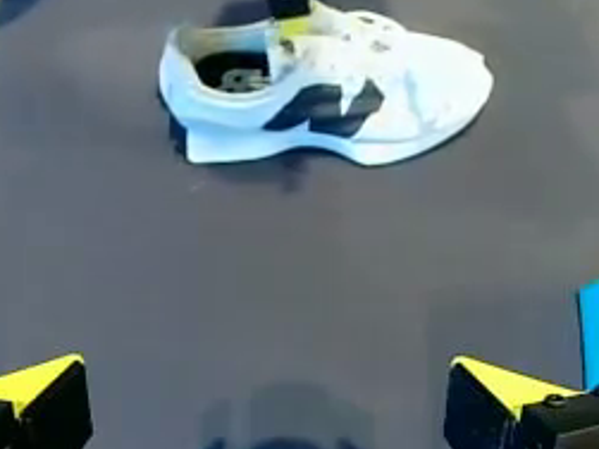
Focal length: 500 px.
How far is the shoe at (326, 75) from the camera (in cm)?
42.6
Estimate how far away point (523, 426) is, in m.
0.075
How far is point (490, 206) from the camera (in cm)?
41.7
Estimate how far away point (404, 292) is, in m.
0.392
